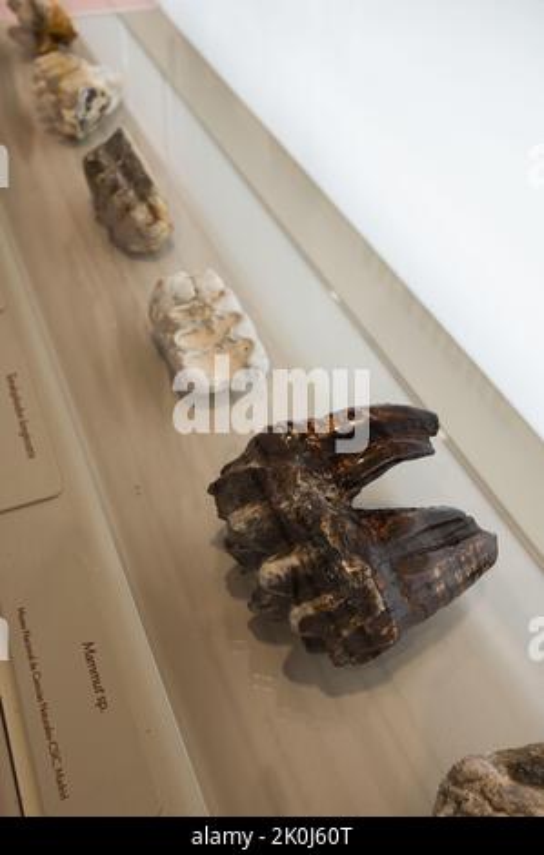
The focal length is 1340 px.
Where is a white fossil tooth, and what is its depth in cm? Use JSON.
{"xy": [204, 328], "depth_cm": 86.2}
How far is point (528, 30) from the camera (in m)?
0.813
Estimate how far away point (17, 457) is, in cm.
79.1
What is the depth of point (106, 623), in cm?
72.4
